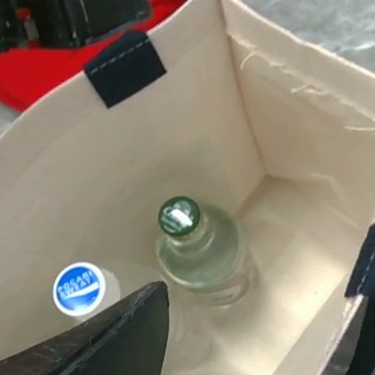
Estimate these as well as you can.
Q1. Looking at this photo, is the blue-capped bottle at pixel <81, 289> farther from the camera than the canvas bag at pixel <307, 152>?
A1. no

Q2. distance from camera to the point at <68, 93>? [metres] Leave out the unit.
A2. 0.287

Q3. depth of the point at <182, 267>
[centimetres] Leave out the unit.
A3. 37.5

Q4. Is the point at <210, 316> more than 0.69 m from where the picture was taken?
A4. no

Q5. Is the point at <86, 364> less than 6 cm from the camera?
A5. no

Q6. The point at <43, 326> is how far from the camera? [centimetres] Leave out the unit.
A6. 36.7

